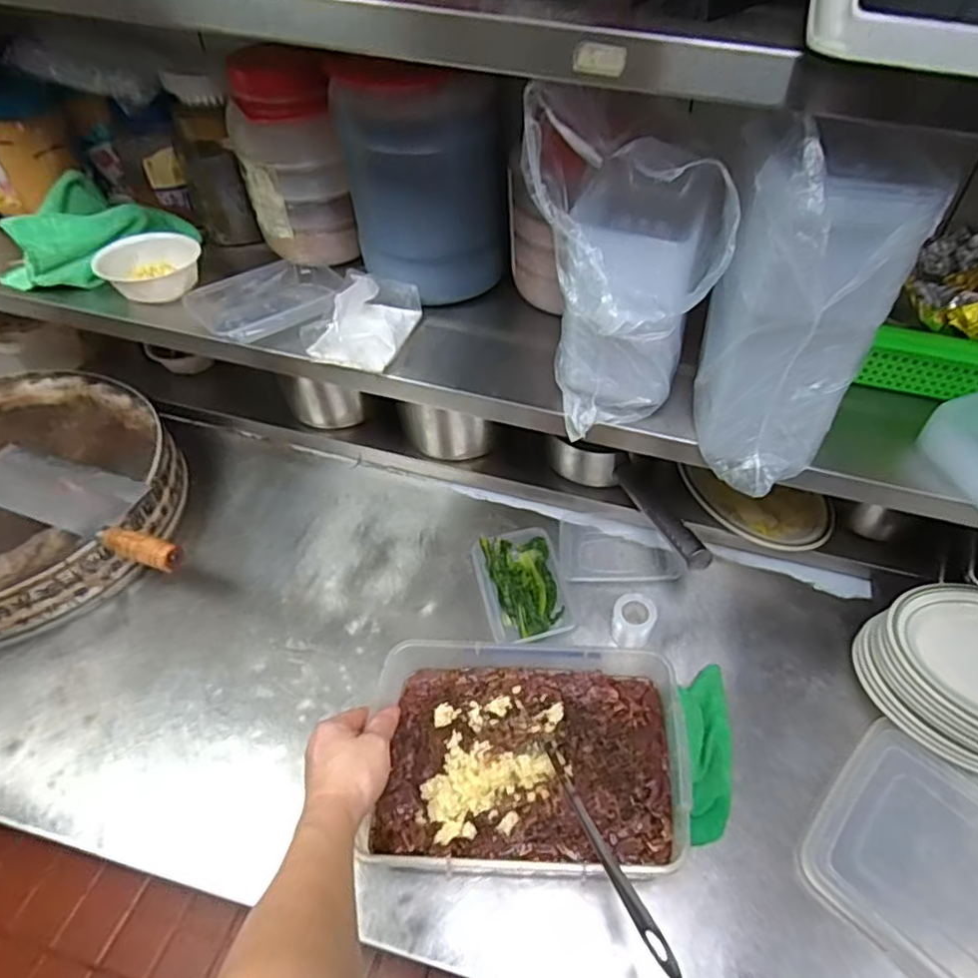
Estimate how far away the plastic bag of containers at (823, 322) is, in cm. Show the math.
Opposite edges: (894, 132), (721, 479)
Physical span: about 31.6 cm
Span in pixels = sqrt((894 - 721)^2 + (479 - 132)^2) = 388 px
Focal length: about 630 px
Distance from the camera = focal length * physical span / span in pixels = 630 * 31.6 / 388 = 51.3 cm
